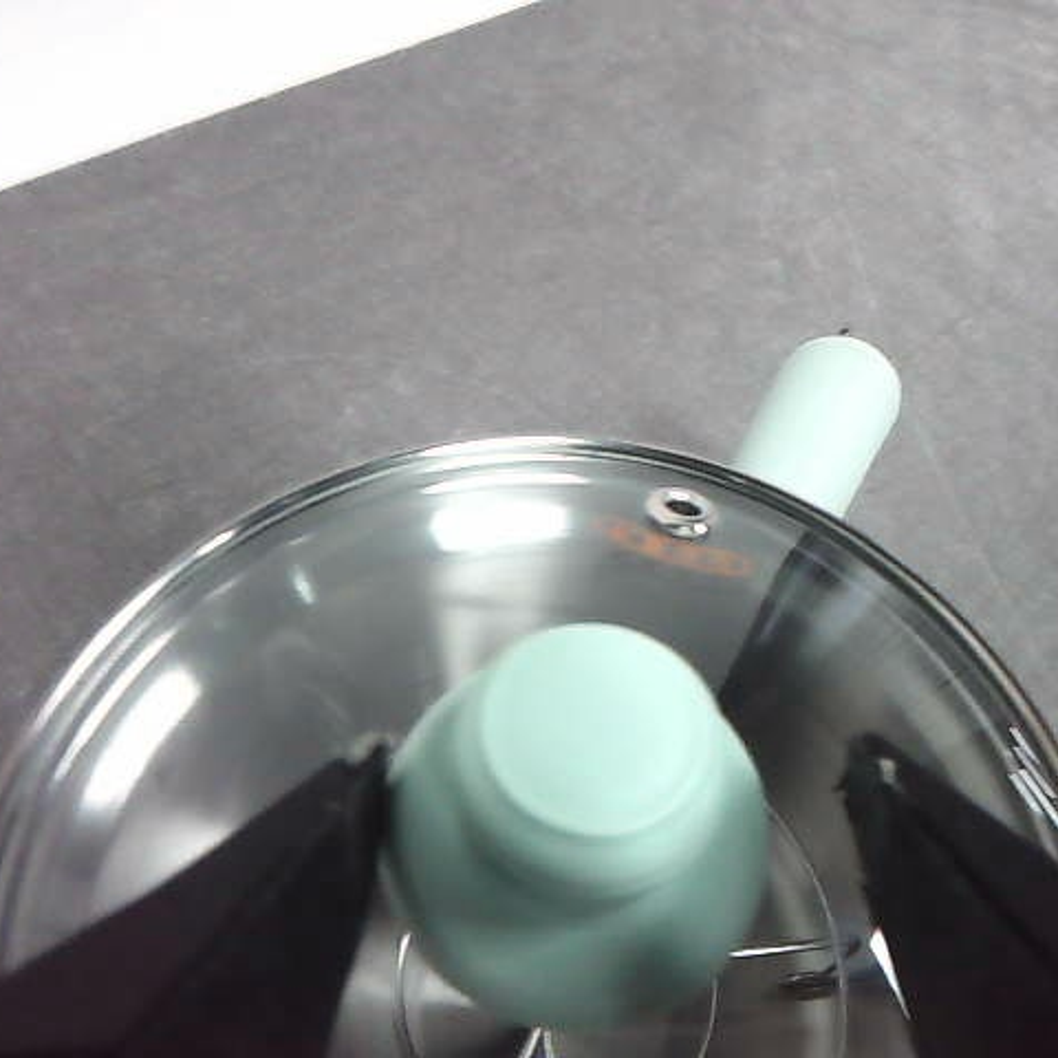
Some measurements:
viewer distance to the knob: 10.6 centimeters
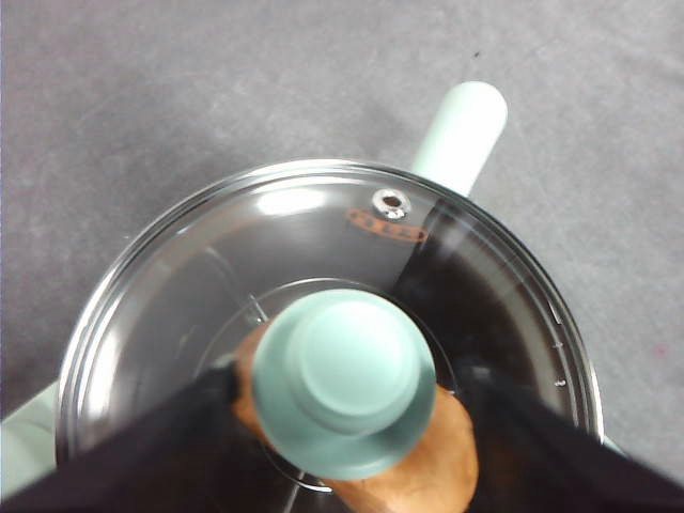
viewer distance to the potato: 12.8 centimeters
